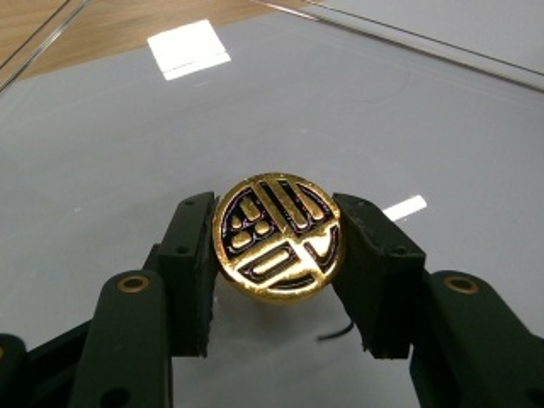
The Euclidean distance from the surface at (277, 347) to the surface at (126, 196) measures 74 millimeters.
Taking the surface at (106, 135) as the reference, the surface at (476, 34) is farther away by 46 millimeters.
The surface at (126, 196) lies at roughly 130 millimeters from the camera.
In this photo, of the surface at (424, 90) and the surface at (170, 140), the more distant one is the surface at (424, 90).
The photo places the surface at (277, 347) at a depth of 114 millimeters.
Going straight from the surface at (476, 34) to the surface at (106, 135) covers 179 millimeters.
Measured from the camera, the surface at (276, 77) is 162 millimeters away.
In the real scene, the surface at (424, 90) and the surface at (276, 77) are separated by 65 millimeters, point to point.
